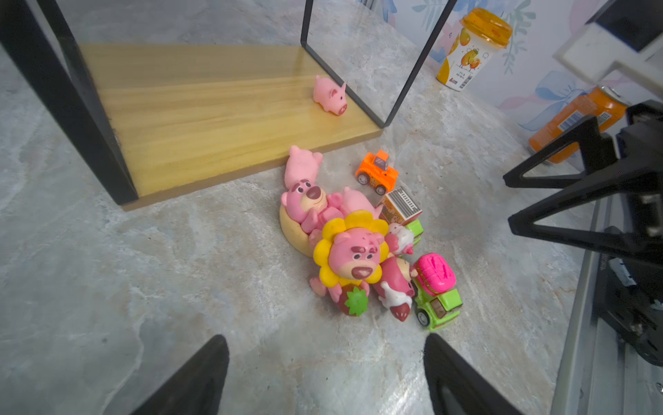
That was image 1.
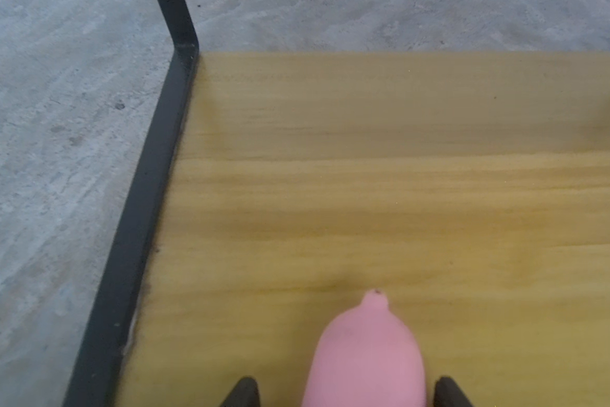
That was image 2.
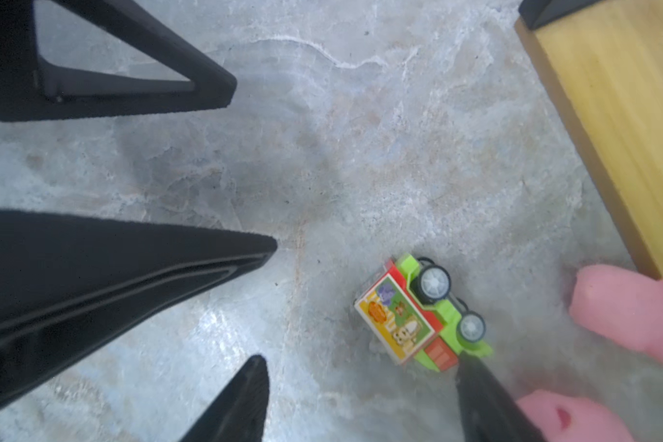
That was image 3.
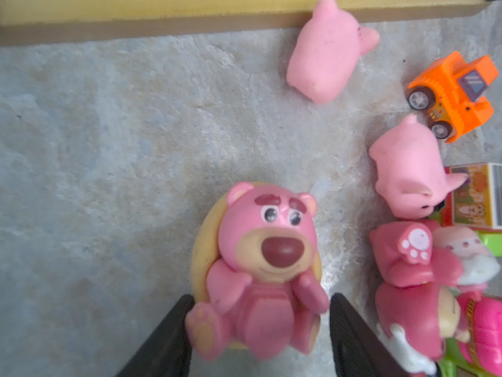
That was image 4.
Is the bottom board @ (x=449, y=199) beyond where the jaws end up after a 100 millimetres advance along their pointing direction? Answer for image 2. no
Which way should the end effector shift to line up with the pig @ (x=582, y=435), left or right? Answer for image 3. right
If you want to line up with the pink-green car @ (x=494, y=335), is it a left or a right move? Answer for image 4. right
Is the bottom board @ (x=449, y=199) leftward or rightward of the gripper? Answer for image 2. right
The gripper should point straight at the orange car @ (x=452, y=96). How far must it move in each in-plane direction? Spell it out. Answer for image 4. one hundred eight millimetres right, sixty-three millimetres up
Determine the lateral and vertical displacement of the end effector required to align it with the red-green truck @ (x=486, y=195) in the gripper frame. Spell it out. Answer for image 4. one hundred four millimetres right, twenty-nine millimetres up
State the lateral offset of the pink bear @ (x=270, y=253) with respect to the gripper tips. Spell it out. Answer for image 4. three millimetres right
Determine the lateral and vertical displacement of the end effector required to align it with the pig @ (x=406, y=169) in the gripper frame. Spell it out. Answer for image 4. seventy millimetres right, thirty-seven millimetres up
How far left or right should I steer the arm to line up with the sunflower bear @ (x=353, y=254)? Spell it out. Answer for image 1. nineteen millimetres right
